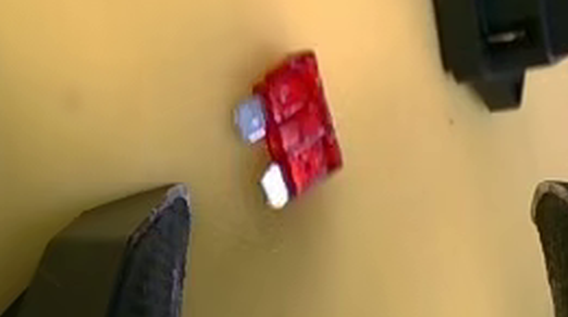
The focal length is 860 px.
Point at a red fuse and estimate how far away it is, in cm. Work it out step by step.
Location: (286, 113)
Endpoints: (270, 72), (302, 191)
Span in the image = sqrt((302 - 270)^2 + (191 - 72)^2) = 123 px
Physical span: about 1.7 cm
Distance = focal length * physical span / span in the image = 860 * 1.7 / 123 = 11.9 cm
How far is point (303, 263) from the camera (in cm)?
12.3
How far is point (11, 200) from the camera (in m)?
0.08
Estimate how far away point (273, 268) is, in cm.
11.7
